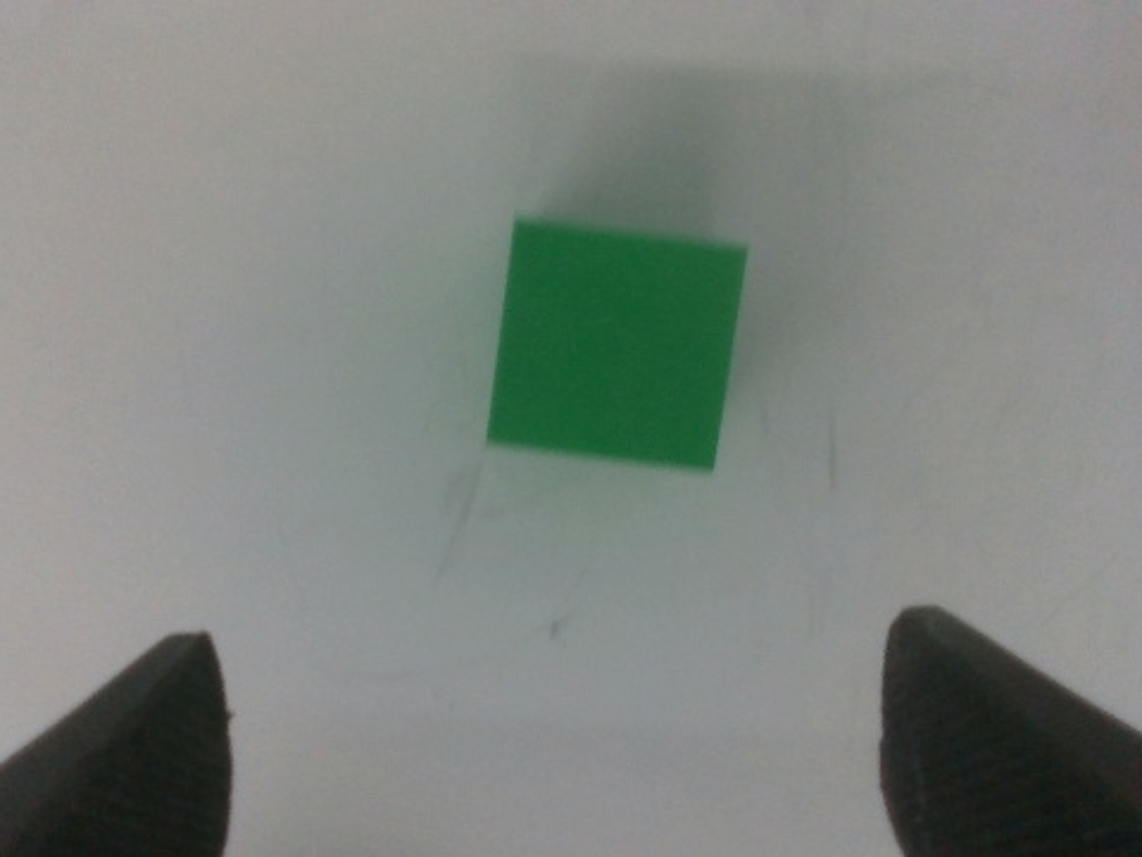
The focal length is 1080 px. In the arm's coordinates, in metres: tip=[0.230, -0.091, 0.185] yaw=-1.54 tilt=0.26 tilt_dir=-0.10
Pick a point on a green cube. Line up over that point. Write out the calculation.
Green cube: pixel (622, 298)
Going straight down, the gripper lands at: (526, 484)
Offset right in the image: about 0.020 m
Offset up in the image: about 0.047 m
Image right, in the arm's axes = (cos(yaw), sin(yaw)) = (cos(-1.54), sin(-1.54)) = (0.031, -1.000)
Image up, in the arm's axes = (-sin(yaw), cos(yaw)) = (1.000, 0.031)
Move = offset right * image right + offset up * image up = 0.020 * (0.031, -1.000) + 0.047 * (1.000, 0.031) = (0.048, -0.019) m
Target = tip + move = (0.230, -0.091) + (0.048, -0.019) = (0.278, -0.110) m
Distance to move = sqrt(0.048^2 + (-0.019)^2) = 0.052 m
Lined up to begin with (within 0.02 m)? 0.052 >= 0.02, so no
